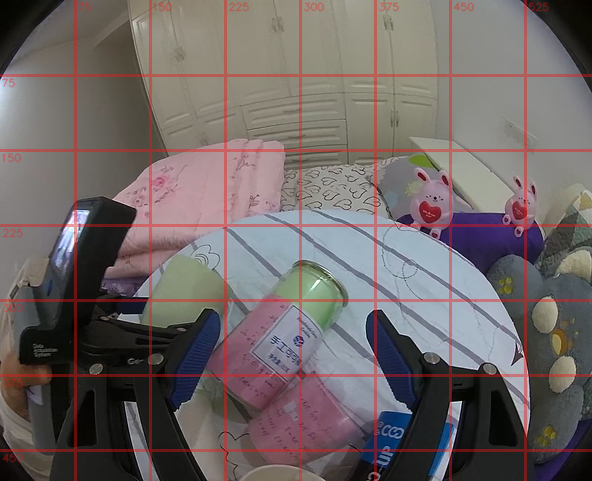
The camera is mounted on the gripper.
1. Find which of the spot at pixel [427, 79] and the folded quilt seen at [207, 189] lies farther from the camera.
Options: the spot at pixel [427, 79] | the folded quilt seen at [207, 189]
the spot at pixel [427, 79]
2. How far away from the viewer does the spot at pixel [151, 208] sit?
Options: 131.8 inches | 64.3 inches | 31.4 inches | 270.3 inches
31.4 inches
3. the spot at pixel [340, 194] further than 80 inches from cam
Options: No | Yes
No
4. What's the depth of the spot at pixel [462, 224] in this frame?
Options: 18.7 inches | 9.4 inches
18.7 inches
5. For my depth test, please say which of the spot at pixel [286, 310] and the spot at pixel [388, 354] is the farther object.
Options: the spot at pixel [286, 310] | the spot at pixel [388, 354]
the spot at pixel [286, 310]
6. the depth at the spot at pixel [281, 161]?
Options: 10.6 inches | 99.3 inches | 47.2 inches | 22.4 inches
47.2 inches
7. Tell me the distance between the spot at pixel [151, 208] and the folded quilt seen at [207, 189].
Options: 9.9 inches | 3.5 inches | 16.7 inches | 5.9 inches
9.9 inches
